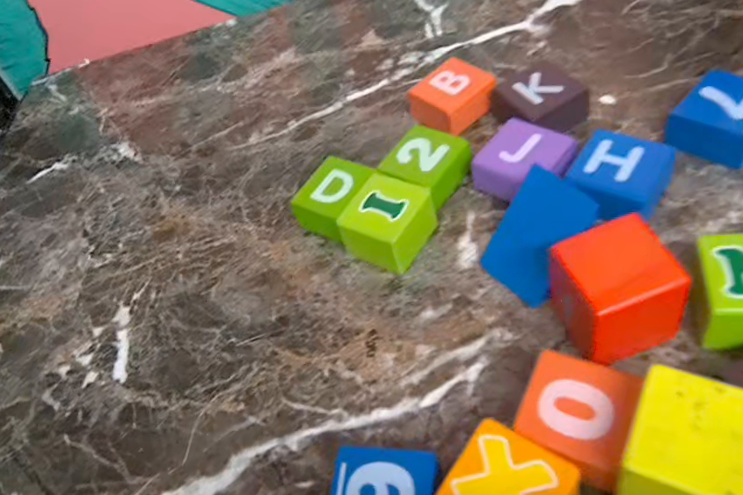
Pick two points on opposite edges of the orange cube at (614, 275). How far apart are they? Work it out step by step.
Real size: about 3.8 cm
Edge pixels: (594, 228), (647, 349)
Size in the image = sqrt((647 - 594)^2 + (349 - 228)^2) = 132 px
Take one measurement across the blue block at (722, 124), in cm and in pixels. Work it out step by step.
Real size: about 3.3 cm
Edge pixels: (710, 160), (739, 77)
Size in the image = sqrt((739 - 710)^2 + (160 - 77)^2) = 88 px
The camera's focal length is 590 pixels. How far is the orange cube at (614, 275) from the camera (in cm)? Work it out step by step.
Depth = focal length * real size / size in the image = 590 * 3.8 / 132 = 17.0 cm
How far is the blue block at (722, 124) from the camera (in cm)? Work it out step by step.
Depth = focal length * real size / size in the image = 590 * 3.3 / 88 = 22.1 cm
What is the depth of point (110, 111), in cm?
37.9
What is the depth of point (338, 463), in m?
0.178
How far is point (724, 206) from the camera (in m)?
0.213
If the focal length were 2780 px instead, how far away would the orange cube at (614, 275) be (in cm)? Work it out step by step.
Depth = focal length * real size / size in the image = 2780 * 3.8 / 132 = 80.0 cm
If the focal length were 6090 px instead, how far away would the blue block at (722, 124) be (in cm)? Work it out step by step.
Depth = focal length * real size / size in the image = 6090 * 3.3 / 88 = 228.4 cm
